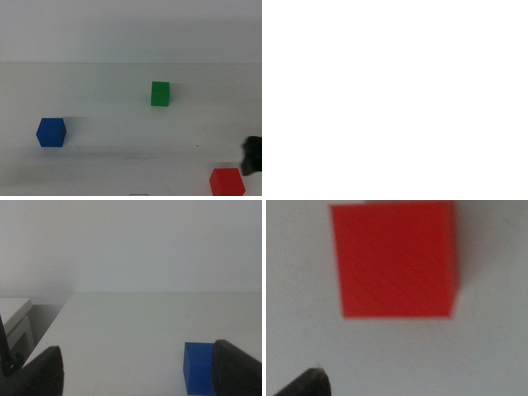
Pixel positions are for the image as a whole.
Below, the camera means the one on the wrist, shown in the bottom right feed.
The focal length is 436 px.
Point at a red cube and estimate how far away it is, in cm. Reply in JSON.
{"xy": [393, 259], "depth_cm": 17.9}
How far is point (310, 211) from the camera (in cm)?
23.4
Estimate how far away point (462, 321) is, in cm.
23.8
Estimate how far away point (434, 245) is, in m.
0.18
